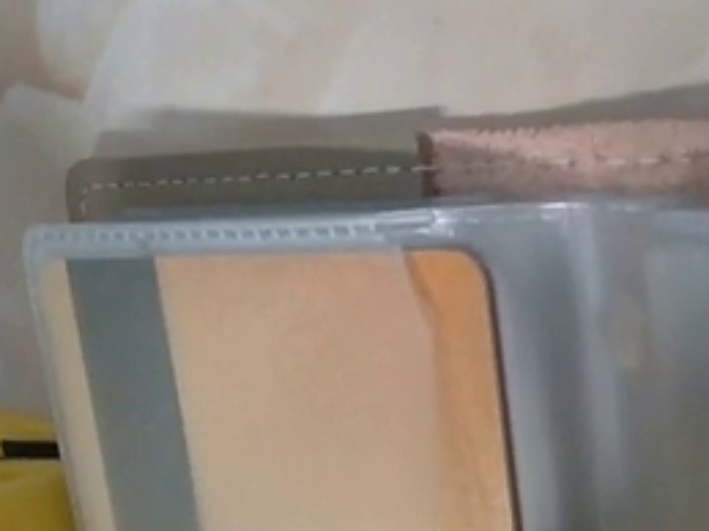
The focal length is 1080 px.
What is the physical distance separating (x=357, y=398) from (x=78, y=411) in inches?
1.52

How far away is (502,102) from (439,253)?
0.014 m

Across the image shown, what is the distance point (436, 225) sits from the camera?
8.9 centimetres

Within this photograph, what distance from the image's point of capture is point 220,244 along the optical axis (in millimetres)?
104

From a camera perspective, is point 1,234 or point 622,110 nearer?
point 622,110

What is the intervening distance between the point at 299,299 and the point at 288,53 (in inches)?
1.03

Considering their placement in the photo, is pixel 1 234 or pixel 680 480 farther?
pixel 1 234

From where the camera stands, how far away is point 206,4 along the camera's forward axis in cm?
11.8

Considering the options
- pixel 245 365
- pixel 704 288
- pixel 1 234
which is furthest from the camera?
pixel 1 234

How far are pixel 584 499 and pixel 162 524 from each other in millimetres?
51

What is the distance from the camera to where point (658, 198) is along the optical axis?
0.264 ft

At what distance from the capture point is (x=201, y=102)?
12.2cm

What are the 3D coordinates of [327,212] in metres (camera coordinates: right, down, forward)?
(-0.002, -0.005, 0.098)

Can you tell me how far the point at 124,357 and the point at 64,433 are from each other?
0.049ft

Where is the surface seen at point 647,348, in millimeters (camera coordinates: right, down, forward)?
(22, 6, 79)

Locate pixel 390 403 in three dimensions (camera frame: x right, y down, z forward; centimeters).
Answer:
(0.3, 1.2, 9.6)

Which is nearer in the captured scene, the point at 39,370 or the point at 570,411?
the point at 570,411

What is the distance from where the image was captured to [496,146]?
92mm

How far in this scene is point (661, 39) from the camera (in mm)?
79

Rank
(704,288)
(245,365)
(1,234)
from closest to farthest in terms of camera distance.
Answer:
(704,288), (245,365), (1,234)

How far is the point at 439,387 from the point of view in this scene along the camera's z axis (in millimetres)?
92

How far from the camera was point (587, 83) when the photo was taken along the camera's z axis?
84 mm
